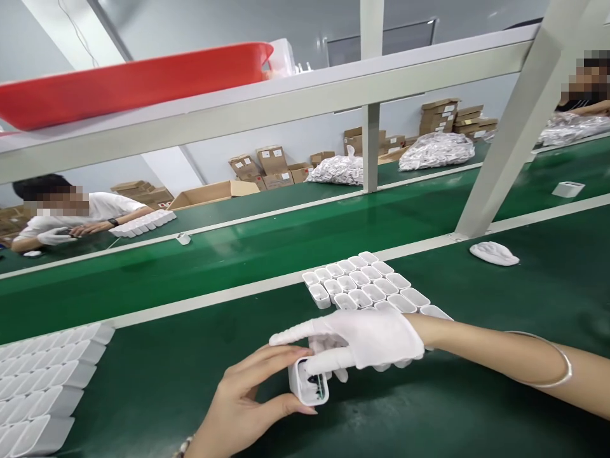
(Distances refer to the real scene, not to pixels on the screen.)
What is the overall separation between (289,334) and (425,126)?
4927 millimetres

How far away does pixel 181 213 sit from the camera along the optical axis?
104.9cm

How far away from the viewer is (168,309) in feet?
1.410

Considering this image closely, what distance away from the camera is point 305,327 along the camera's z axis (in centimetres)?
21.5

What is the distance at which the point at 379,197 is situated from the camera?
2.713 feet

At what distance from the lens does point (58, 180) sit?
0.869 metres

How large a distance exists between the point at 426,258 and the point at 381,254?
0.304 feet

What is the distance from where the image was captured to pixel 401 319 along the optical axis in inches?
7.89

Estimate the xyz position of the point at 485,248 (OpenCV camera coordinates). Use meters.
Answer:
(0.371, 0.054, 0.456)

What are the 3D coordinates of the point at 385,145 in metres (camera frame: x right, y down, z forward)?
(1.339, -1.866, 3.597)

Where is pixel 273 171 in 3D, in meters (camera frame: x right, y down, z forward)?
(-0.528, -1.218, 3.240)

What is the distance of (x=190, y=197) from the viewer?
1495mm

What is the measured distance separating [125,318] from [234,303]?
26.5cm

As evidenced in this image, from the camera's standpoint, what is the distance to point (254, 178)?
10.279ft

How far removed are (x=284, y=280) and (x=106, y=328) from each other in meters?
0.428

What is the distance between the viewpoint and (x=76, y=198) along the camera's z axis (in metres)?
0.931

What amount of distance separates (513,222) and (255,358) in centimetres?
67.7

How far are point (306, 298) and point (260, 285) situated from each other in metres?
0.112
